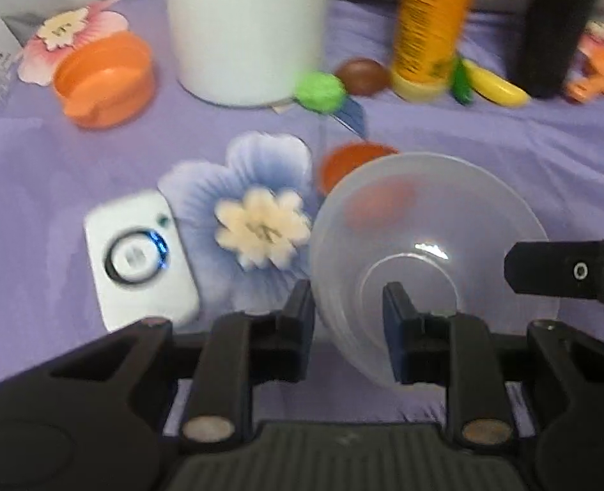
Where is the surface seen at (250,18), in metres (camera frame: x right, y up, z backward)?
(-0.040, 0.161, -0.313)

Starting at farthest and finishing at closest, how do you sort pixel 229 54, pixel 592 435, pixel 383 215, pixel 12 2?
pixel 12 2
pixel 229 54
pixel 383 215
pixel 592 435

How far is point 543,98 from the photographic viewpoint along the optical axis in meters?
0.393

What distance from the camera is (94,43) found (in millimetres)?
376

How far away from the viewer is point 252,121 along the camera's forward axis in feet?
1.203

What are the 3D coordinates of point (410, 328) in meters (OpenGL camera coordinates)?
(0.025, -0.020, -0.108)

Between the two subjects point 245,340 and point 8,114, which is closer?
point 245,340

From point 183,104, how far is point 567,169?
1.068 feet

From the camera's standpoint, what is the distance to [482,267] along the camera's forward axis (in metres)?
0.165

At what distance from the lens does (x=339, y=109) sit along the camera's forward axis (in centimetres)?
37.1

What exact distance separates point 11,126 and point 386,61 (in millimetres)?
350

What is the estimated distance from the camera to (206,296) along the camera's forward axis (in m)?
0.284

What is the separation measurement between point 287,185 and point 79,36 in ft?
0.946

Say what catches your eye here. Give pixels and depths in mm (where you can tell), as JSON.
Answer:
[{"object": "purple flowered cloth", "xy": [599, 163], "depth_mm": 348}, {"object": "blue-lit ring", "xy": [139, 258]}, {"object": "clear bowl", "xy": [428, 245]}]

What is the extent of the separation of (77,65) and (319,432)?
0.410m

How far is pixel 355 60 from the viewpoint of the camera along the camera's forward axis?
1.227 feet

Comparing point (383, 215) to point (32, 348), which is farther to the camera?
point (32, 348)

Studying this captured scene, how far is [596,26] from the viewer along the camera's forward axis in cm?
43.7
